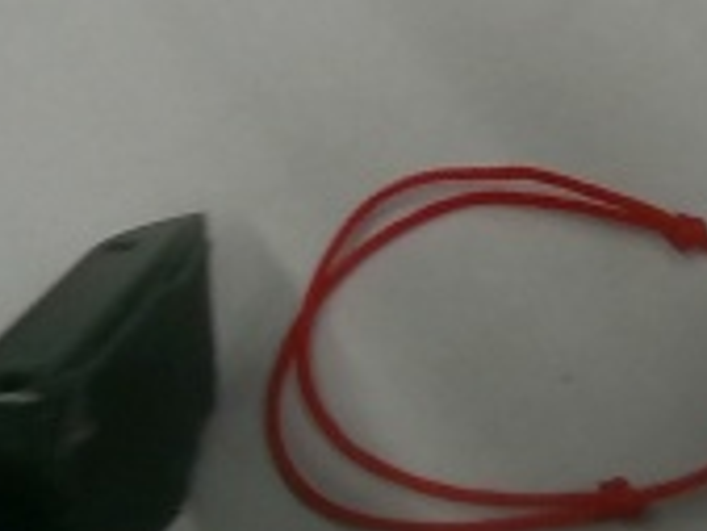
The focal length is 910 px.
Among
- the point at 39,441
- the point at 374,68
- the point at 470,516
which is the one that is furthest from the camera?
the point at 374,68

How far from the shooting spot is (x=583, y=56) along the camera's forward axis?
0.117 m

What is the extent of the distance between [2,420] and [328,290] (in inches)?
2.00

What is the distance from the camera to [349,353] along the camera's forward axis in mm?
107

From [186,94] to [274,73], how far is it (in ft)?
0.039

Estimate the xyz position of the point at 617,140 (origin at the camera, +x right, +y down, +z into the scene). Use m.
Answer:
(0.034, -0.016, 0.112)

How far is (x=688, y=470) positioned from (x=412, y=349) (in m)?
0.034

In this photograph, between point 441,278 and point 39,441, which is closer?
point 39,441

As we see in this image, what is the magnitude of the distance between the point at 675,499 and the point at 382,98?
0.060 metres

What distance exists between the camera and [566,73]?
11.7 cm

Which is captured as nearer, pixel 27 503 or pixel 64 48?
pixel 27 503

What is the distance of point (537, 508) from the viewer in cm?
9.9

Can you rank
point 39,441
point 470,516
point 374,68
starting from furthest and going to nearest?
point 374,68 > point 470,516 > point 39,441

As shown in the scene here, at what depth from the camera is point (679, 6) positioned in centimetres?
11.8

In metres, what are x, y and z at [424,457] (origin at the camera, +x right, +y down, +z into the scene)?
(0.008, 0.021, 0.102)

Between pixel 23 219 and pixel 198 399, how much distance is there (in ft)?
0.123

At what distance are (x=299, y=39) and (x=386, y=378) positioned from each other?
48 mm

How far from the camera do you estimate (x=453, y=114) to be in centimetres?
11.6

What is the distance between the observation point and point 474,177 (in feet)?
0.370

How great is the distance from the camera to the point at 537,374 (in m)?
0.104

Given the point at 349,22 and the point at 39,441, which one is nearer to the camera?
the point at 39,441

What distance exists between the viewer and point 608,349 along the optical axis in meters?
0.104

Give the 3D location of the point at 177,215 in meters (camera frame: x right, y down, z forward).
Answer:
(-0.021, -0.006, 0.113)
